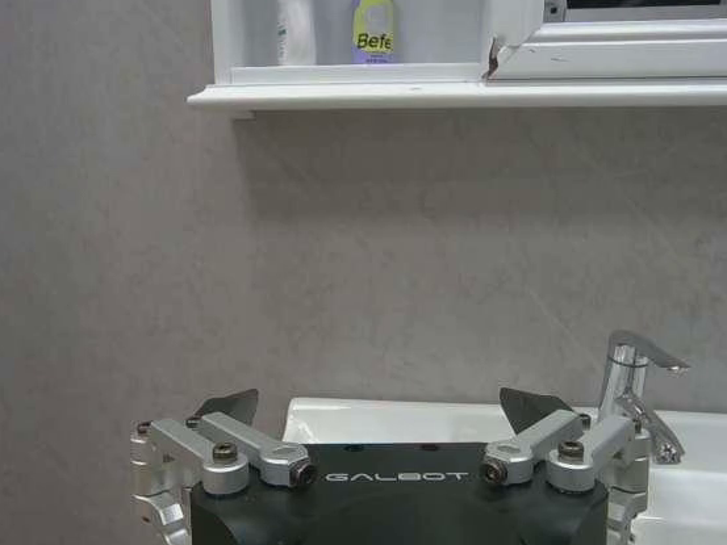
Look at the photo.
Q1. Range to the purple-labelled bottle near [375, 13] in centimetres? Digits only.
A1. 52.3

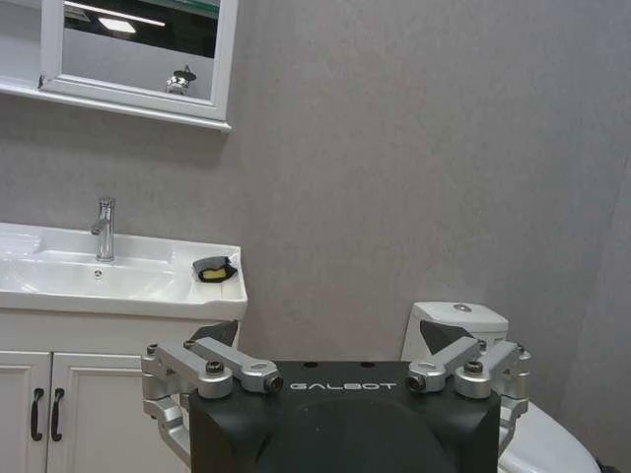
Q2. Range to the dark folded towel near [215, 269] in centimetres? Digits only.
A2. 106.7

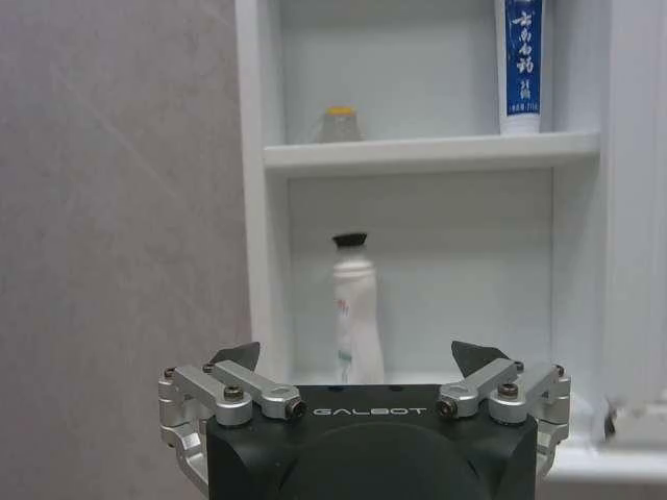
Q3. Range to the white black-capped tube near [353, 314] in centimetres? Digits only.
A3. 36.1

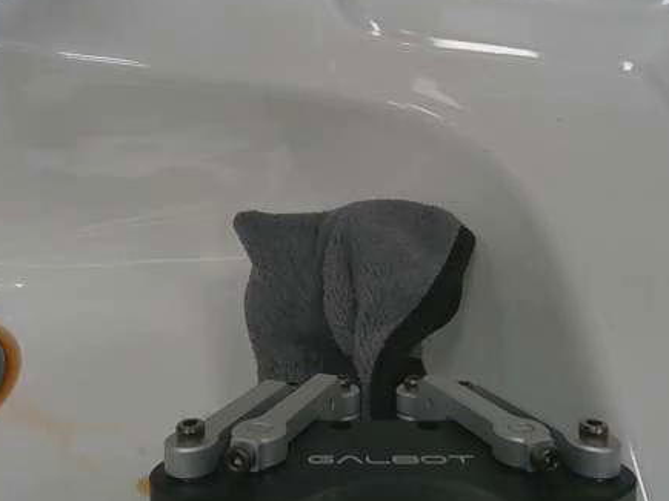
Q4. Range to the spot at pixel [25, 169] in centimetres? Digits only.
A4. 29.0

